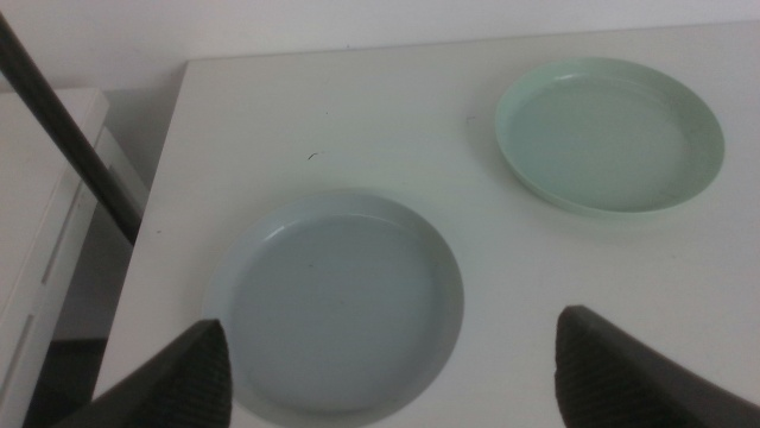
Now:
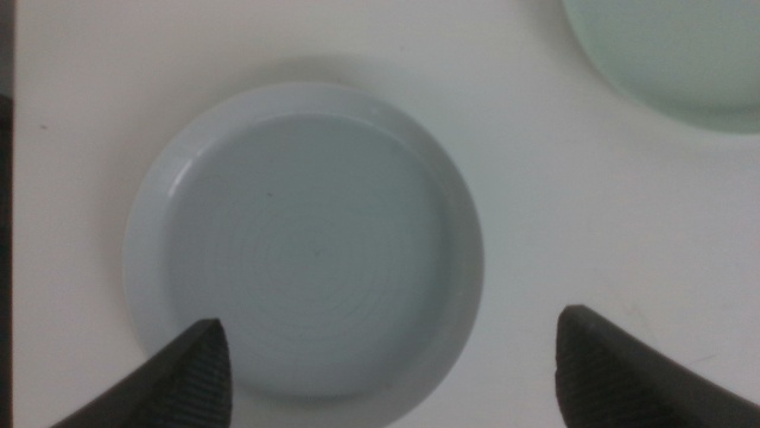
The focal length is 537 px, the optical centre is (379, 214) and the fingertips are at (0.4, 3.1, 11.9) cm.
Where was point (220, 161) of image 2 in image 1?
[277, 247]
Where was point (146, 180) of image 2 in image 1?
[226, 254]
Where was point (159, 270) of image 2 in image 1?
[227, 314]
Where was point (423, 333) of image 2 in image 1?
[420, 357]
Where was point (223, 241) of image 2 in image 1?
[275, 298]
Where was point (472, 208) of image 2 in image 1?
[453, 265]
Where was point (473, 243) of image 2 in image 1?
[455, 289]
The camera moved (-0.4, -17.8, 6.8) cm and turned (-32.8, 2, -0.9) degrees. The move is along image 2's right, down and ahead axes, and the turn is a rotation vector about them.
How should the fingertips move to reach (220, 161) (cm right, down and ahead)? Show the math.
In image 1: (277, 247)
Lens distortion: small
With the camera's turn undone = (277, 247) rotated by (32.8, -2, 0.9) degrees = (243, -91)
Disparity in y = -91 − 161 = -252 px
Pixels from centre = -91 − 214 = -305 px
Depth = (focal length × move down − pixels from centre × move ahead) ÷ disparity = (537 × (-17.8) − (-305) × 6.8) ÷ (-252) = (-9558.6 − (-2074)) ÷ (-252) = -7484.6 ÷ (-252) = 29.7 cm
Right of the camera = (x − centre x) × depth ÷ focal length = (220 − 379) × 29.7 ÷ 537 = -8.8 cm
Down from the camera = (y − centre y) × depth ÷ focal length = (161 − 214) × 29.7 ÷ 537 = -2.9 cm
Offset = (right, down, depth) − fingertips = (-8.8, -2.9, 29.7) − (0.4, 3.1, 11.9) = (-9.2, -6.0, 17.8) cm
Is that point where the fingertips would close? no
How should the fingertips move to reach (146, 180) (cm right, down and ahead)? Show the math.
In image 1: (226, 254)
Lens distortion: small
With the camera's turn undone = (226, 254) rotated by (32.8, -2, 0.9) degrees = (184, -83)
Disparity in y = -83 − 180 = -263 px
Pixels from centre = -83 − 214 = -297 px
Depth = (focal length × move down − pixels from centre × move ahead) ÷ disparity = (537 × (-17.8) − (-297) × 6.8) ÷ (-263) = (-9558.6 − (-2019.6)) ÷ (-263) = -7539 ÷ (-263) = 28.7 cm
Right of the camera = (x − centre x) × depth ÷ focal length = (146 − 379) × 28.7 ÷ 537 = -12.5 cm
Down from the camera = (y − centre y) × depth ÷ focal length = (180 − 214) × 28.7 ÷ 537 = -1.8 cm
Offset = (right, down, depth) − fingertips = (-12.5, -1.8, 28.7) − (0.4, 3.1, 11.9) = (-12.9, -4.9, 16.8) cm
Is that point where the fingertips would close? no
